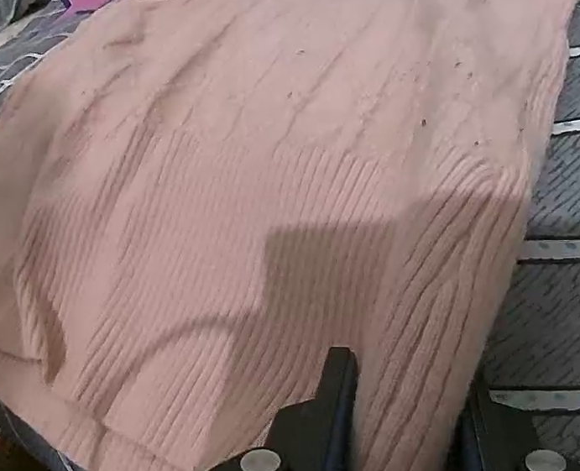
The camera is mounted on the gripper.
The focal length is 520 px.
### Figure out whether the spot at pixel (210, 104) or the spot at pixel (330, 396) is nearer the camera.
The spot at pixel (330, 396)

### depth of the spot at pixel (477, 157)
106 millimeters

### Find the distance between the spot at pixel (65, 139) and the camera.
220 millimeters

